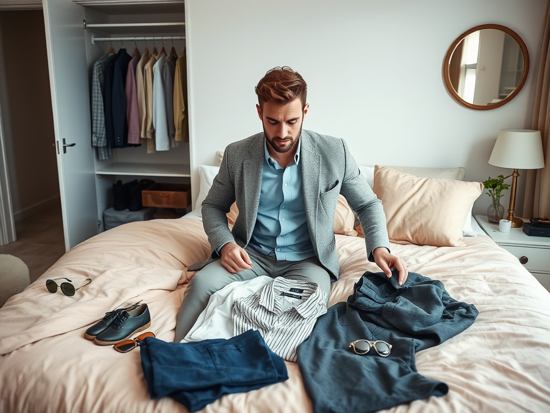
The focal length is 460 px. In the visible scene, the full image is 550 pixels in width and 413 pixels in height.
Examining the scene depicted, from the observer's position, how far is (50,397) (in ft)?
3.94

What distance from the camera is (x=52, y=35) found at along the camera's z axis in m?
3.00

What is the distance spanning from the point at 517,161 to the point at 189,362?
2238mm

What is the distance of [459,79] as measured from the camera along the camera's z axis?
2850 mm

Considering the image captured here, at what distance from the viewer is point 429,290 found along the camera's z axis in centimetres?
153

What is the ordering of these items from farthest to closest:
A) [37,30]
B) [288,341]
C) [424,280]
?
1. [37,30]
2. [424,280]
3. [288,341]

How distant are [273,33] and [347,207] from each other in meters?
1.29

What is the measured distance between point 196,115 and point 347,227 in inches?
55.2

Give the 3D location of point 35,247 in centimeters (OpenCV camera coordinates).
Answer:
(-197, 34, 376)

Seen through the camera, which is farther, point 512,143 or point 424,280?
point 512,143

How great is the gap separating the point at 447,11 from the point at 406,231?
144 centimetres

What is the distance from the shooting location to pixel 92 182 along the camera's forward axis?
144 inches

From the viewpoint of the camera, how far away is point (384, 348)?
1302 mm

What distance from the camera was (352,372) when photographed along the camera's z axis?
120cm

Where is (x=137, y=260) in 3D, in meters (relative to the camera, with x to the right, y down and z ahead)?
(-0.60, 0.23, 1.99)

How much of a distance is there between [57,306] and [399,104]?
91.1 inches

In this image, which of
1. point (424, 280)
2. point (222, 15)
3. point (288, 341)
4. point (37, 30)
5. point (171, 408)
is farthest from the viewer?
point (37, 30)

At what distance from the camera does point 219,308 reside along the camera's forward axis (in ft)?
4.97

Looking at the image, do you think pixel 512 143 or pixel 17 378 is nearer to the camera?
pixel 17 378

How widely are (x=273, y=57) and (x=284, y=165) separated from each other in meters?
1.42

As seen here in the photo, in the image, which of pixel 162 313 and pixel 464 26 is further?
pixel 464 26

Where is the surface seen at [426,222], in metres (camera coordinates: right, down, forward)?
(0.78, 0.08, 2.33)

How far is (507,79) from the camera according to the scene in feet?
9.21
